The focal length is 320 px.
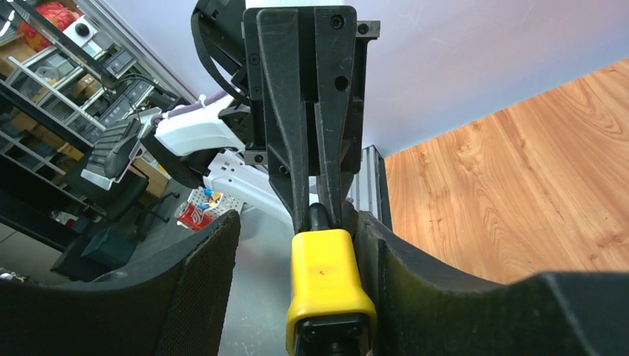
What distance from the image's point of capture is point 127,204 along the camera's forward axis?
3.325m

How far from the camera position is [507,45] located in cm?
59.9

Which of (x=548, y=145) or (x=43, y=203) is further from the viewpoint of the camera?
(x=43, y=203)

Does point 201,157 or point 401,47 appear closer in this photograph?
point 201,157

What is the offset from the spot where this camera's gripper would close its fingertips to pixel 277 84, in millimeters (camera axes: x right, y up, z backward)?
(-12, 66, -13)

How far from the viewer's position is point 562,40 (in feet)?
1.910

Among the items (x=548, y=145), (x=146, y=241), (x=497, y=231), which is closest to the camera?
(x=497, y=231)

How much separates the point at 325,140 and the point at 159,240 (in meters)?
3.455

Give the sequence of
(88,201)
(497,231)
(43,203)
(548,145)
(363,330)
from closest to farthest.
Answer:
(363,330) → (497,231) → (548,145) → (43,203) → (88,201)

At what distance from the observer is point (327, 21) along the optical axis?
161 millimetres

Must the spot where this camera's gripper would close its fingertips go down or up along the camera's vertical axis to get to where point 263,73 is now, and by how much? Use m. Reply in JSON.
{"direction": "up", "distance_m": 0.074}

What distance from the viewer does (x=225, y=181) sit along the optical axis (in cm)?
49.5

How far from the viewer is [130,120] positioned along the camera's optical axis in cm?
72.6

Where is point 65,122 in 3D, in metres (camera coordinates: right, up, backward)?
(-2.919, 0.634, -3.751)

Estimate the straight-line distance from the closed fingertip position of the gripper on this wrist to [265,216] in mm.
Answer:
748

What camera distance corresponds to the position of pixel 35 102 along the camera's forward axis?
11.713ft

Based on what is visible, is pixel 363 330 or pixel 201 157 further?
pixel 201 157

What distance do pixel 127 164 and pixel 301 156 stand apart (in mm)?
598

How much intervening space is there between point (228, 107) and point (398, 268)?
296 mm

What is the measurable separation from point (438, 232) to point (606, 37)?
1.530 feet

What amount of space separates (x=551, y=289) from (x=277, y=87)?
147 mm

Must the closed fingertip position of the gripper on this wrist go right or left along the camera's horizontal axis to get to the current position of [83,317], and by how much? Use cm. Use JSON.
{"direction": "left", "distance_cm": 3.0}

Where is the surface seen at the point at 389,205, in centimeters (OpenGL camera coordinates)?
(16.0, -5.9, -65.1)

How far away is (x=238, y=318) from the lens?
68.9 centimetres

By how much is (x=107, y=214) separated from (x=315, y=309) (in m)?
3.928

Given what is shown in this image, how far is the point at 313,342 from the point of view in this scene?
3.74 inches

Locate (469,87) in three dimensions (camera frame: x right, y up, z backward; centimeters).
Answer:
(33.1, 18.5, -66.6)
